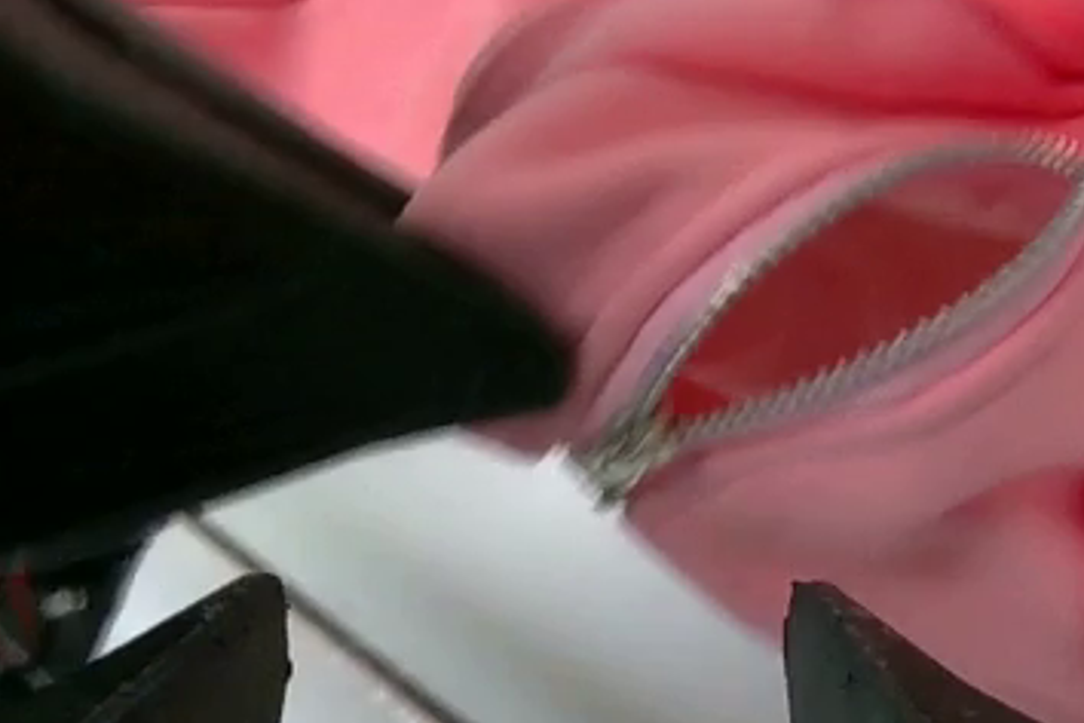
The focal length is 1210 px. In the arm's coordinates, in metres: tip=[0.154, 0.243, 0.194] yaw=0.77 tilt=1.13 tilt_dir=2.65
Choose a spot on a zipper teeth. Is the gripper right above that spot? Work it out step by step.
Zipper teeth: pixel (635, 439)
Going straight down, the gripper lands at: (946, 636)
Gap right in the image ≈ 0.004 m
Gap up in the image ≈ 0.024 m
Image right, in the arm's axes = (cos(yaw), sin(yaw)) = (cos(0.77), sin(0.77)) = (0.718, 0.696)
Image up, in the arm's axes = (-sin(yaw), cos(yaw)) = (-0.696, 0.718)
Move = gap right * image right + gap up * image up = 0.004 * (0.718, 0.696) + 0.024 * (-0.696, 0.718) = (-0.014, 0.020) m
Target = tip + move = (0.154, 0.243) + (-0.014, 0.020) = (0.140, 0.263) m
Distance to move = sqrt((-0.014)^2 + 0.020^2) = 0.024 m
Lined up (within 0.02 m)? 0.024 >= 0.02, so no
